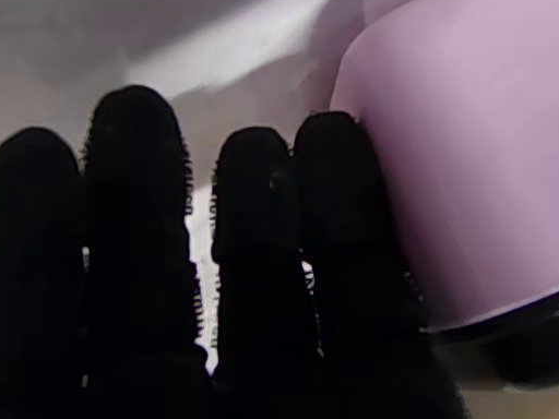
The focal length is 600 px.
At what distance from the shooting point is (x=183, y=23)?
0.113 metres

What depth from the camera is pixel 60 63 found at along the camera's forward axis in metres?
0.108

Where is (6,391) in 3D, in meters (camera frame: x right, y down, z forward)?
(-0.036, 0.023, 0.079)

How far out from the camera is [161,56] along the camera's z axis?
11.8 centimetres

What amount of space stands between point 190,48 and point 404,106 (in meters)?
0.045

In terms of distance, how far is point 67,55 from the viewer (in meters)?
0.107

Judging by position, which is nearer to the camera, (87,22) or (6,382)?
(6,382)

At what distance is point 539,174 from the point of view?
109 mm

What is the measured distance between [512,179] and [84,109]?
3.35 inches

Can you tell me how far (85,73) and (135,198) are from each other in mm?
32

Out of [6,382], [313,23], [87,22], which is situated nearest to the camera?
[6,382]

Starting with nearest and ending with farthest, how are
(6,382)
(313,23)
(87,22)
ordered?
(6,382) < (87,22) < (313,23)

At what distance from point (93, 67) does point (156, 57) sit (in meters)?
0.013

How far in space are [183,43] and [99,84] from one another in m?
0.019

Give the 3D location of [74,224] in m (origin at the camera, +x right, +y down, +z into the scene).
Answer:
(-0.033, 0.002, 0.094)

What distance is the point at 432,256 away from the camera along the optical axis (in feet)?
0.356

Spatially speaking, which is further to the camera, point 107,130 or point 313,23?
point 313,23

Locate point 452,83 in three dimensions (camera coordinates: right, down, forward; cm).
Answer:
(3.3, -2.5, 11.4)

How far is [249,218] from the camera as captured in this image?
109 mm

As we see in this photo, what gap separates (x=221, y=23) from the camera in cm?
11.8

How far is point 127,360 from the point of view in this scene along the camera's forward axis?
86 millimetres

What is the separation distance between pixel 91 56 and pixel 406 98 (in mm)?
61

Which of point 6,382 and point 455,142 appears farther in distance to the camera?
point 455,142
